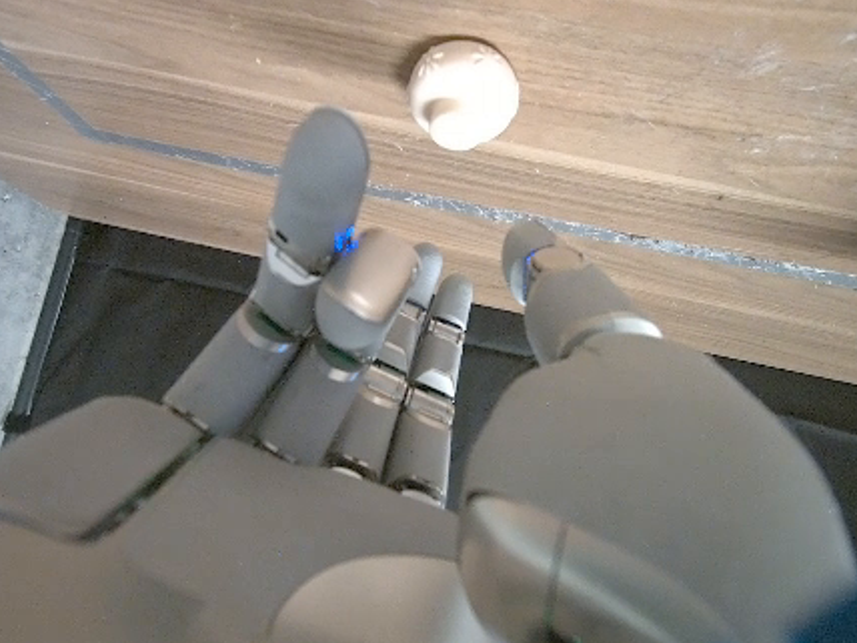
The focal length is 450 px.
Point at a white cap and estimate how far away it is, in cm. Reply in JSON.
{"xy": [465, 87], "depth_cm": 19.0}
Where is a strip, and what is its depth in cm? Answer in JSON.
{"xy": [829, 277], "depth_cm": 31.2}
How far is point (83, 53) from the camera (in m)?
0.25
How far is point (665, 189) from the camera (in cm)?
25.5
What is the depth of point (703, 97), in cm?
18.9
